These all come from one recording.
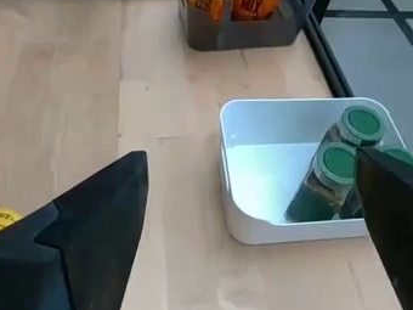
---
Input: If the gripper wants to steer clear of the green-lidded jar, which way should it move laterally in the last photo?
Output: Left
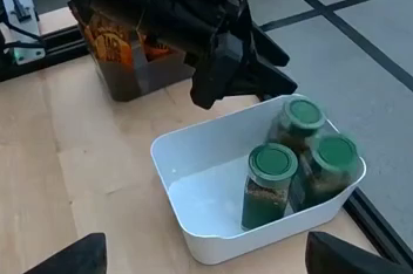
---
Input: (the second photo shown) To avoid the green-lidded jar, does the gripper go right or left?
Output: Left
